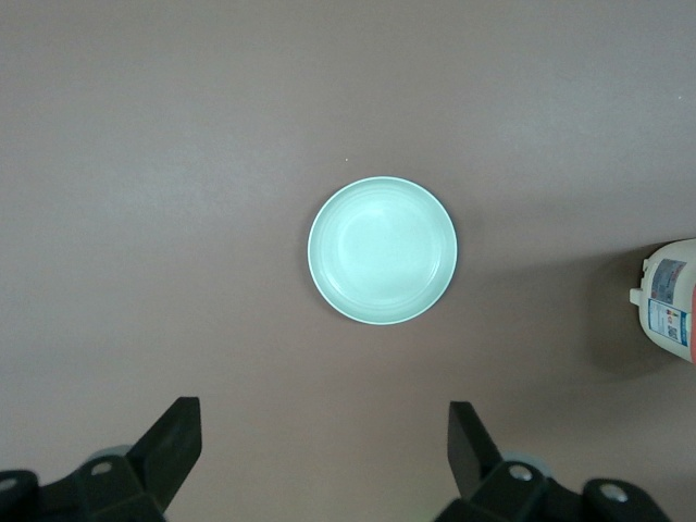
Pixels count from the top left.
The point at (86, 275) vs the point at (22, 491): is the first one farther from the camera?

Yes.

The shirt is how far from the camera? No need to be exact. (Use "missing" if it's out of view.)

missing

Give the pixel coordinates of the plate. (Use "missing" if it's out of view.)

(381, 250)

